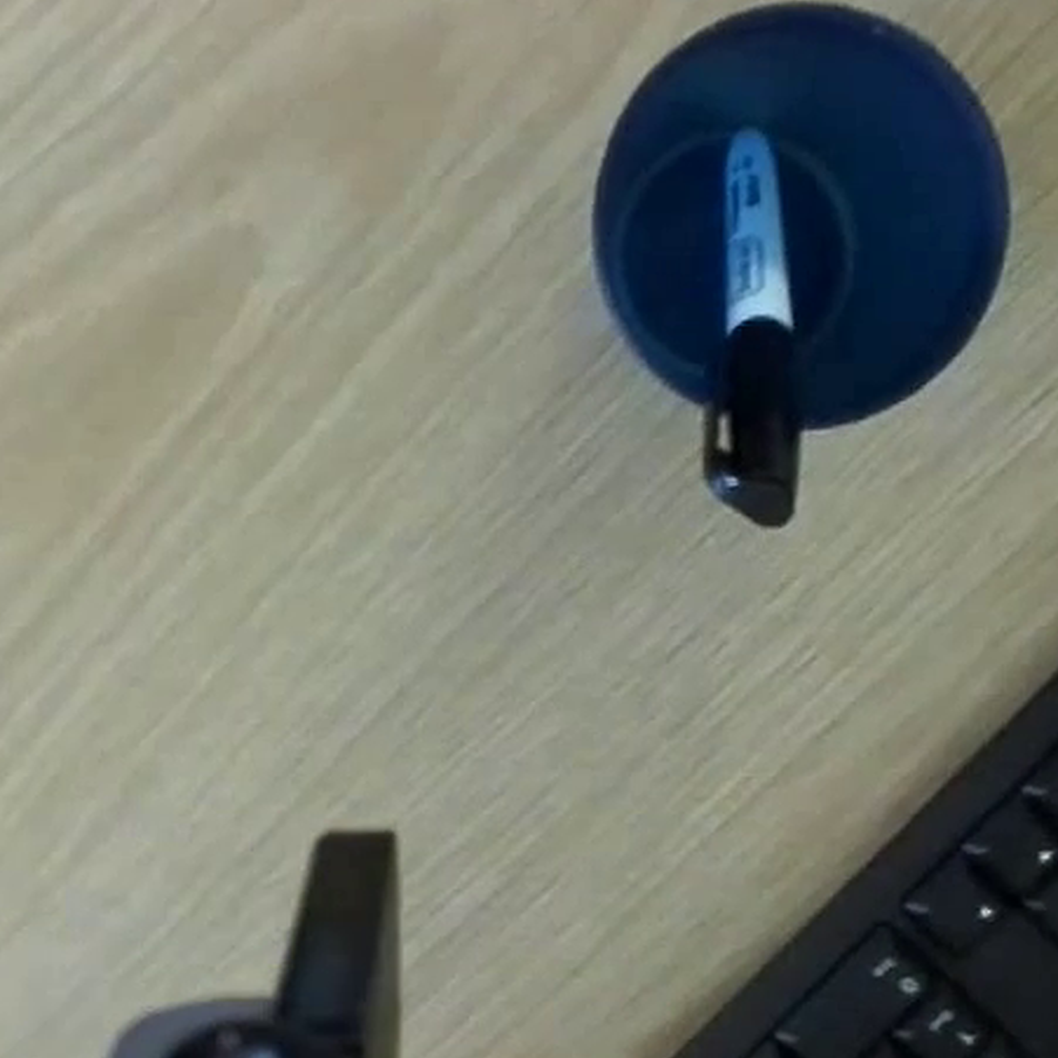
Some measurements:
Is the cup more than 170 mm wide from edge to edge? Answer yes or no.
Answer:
No
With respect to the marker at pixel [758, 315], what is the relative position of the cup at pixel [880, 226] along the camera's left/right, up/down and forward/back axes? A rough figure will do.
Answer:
23 mm to the right, 18 mm up, 7 mm forward
